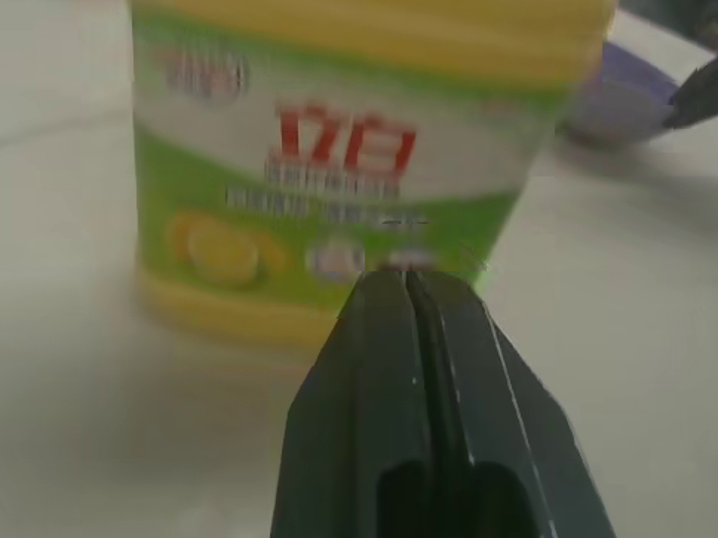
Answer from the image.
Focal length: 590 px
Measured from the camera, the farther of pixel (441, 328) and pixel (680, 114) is pixel (680, 114).
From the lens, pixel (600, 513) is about 0.058 meters away.
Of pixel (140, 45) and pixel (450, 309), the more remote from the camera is pixel (140, 45).
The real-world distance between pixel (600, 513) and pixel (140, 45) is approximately 0.154 meters.
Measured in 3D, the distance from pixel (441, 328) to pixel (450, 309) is 0.004 meters.
